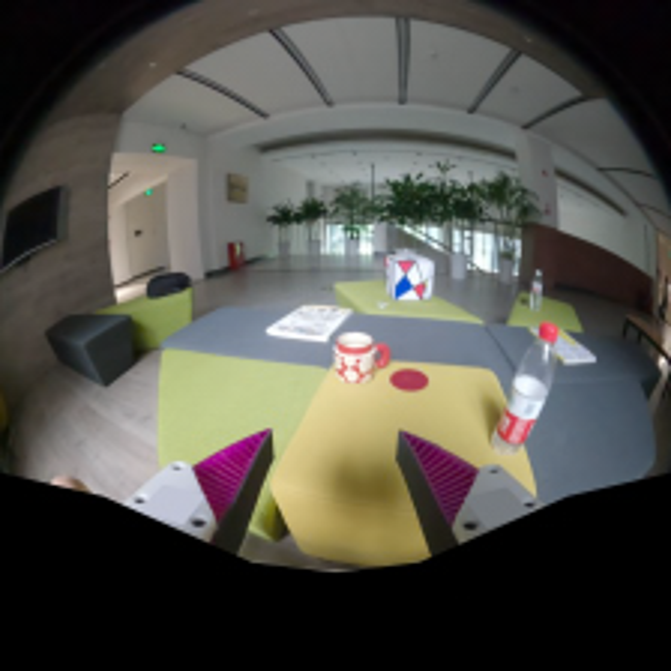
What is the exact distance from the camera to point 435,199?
3.480m

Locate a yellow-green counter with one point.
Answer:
[301,405]

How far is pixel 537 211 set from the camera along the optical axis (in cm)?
297.1

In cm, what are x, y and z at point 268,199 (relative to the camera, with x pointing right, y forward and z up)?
(-175.3, 597.6, 350.0)

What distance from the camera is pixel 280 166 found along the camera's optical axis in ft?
19.729

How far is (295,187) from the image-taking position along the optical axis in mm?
6939

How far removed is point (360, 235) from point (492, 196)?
3395mm

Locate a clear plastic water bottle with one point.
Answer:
(528,402)

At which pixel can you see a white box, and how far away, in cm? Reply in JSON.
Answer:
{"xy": [405, 286], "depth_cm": 129.2}

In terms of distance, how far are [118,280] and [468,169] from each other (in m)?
9.984

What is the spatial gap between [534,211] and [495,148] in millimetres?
2149

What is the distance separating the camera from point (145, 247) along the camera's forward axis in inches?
224.18

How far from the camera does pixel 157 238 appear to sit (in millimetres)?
5948

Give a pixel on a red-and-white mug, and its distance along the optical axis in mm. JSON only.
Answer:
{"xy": [357, 354], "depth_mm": 547}

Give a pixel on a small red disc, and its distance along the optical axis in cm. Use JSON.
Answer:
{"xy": [411, 381], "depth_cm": 57.1}

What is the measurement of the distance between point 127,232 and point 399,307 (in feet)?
25.059

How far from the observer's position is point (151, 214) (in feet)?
17.963

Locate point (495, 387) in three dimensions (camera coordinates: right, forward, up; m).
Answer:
(0.379, 0.529, -0.126)

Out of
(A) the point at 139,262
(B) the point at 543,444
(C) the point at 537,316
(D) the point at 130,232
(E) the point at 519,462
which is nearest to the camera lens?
(E) the point at 519,462

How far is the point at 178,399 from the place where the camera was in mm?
592

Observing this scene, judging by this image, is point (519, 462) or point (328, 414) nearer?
point (519, 462)

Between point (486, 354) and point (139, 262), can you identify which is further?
point (139, 262)
